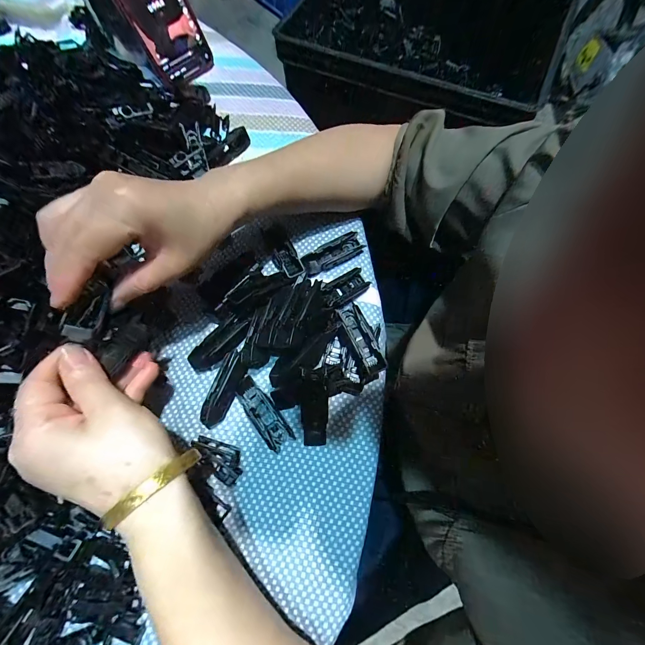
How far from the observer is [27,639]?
0.202m

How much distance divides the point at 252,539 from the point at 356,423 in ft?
0.398

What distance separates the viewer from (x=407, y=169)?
280 millimetres

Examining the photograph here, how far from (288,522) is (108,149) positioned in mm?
378

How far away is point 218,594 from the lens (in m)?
0.162

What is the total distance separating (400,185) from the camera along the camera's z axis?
11.13 inches

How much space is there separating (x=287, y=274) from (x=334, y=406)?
0.131 metres

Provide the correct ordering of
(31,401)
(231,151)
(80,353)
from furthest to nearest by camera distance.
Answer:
1. (231,151)
2. (80,353)
3. (31,401)

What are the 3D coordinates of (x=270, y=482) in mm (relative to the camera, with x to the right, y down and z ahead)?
(-43, 132, 249)

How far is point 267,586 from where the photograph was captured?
0.748ft

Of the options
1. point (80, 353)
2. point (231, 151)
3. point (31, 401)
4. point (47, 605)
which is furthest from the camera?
point (231, 151)

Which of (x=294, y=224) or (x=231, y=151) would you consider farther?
(x=231, y=151)

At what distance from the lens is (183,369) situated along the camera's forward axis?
0.277 m

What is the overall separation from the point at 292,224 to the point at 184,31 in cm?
29.4

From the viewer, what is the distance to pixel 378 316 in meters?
0.296

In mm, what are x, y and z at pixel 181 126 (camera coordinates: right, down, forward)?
(-149, -208, 319)

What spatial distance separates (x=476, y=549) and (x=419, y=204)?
0.271 m

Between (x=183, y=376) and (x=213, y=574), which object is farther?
(x=183, y=376)

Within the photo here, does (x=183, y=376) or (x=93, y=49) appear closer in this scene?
(x=183, y=376)

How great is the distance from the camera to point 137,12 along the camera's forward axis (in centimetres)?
33.5

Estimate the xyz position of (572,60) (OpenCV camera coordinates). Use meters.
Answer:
(1.089, -1.143, 1.310)

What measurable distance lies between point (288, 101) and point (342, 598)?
20.35 inches

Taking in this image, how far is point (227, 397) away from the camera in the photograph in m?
0.254
